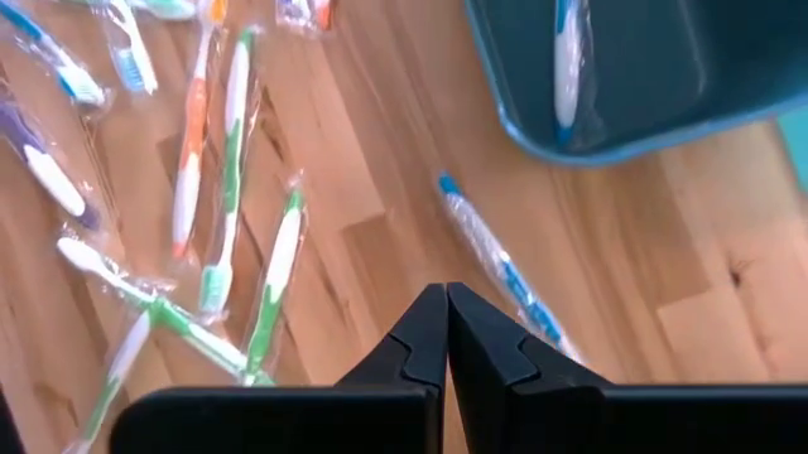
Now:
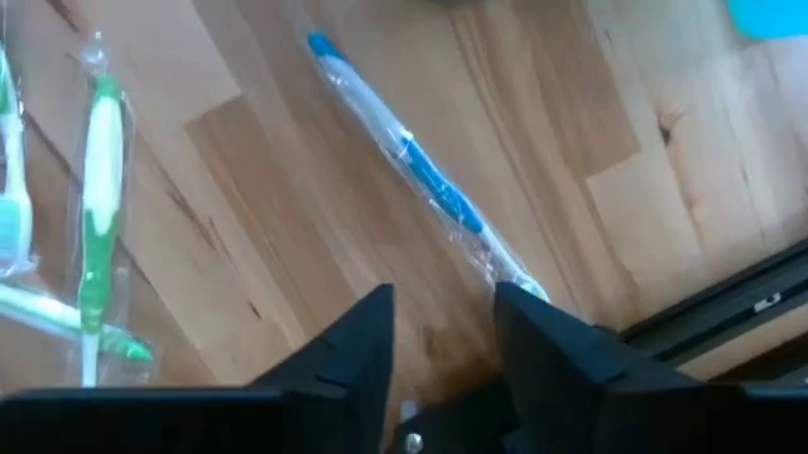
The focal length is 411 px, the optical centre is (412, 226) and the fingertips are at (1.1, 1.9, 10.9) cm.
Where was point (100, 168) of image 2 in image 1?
[281, 256]
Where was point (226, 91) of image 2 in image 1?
[373, 208]
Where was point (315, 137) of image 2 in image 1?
[433, 249]
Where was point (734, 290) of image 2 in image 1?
out of view
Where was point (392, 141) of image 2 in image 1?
[493, 262]
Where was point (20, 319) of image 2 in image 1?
[208, 356]
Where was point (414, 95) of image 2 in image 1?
[515, 227]
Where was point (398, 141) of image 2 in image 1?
[498, 263]
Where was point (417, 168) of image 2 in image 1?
[511, 284]
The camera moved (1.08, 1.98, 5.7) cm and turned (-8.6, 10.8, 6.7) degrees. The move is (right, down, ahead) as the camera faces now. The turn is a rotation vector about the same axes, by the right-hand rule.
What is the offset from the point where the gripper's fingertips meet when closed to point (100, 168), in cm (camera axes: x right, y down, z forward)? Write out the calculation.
In image 1: (281, 256)
Lens distortion: small
With the camera's turn undone = (281, 256) rotated by (8.6, -10.8, -6.7) degrees = (191, 215)
Disparity in x = 191 − 100 = 91 px
Pixels from centre = 191 − 412 = -221 px
Depth = (focal length × move right − pixels from centre × move ahead) ÷ disparity = (411 × 1.08 − (-221) × 5.7) ÷ 91 = (443.88 − (-1259.7)) ÷ 91 = 1703.58 ÷ 91 = 18.7 cm
Right of the camera ≈ -14.4 cm
Down from the camera ≈ -2.7 cm
From the fingertips = (right, down, depth) − fingertips = (-14.4, -2.7, 18.7) − (1.1, 1.9, 10.9) = (-15.5, -4.6, 7.8) cm
Is that point where the fingertips would close? no
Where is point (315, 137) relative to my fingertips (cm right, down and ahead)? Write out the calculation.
In image 1: (433, 249)
Lens distortion: small
With the camera's turn undone = (433, 249) rotated by (8.6, -10.8, -6.7) degrees = (354, 189)
Disparity in y = 189 − 137 = 52 px
Pixels from centre = 189 − 226 = -37 px
Depth = (focal length × move down − pixels from centre × move ahead) ÷ disparity = (411 × 1.98 − (-37) × 5.7) ÷ 52 = (813.78 − (-210.9)) ÷ 52 = 1024.68 ÷ 52 = 19.7 cm
Right of the camera = (x − centre x) × depth ÷ focal length = (315 − 412) × 19.7 ÷ 411 = -4.6 cm
Down from the camera = (y − centre y) × depth ÷ focal length = (137 − 226) × 19.7 ÷ 411 = -4.3 cm
From the fingertips = (right, down, depth) − fingertips = (-4.6, -4.3, 19.7) − (1.1, 1.9, 10.9) = (-5.7, -6.2, 8.8) cm
Is that point where the fingertips would close? no
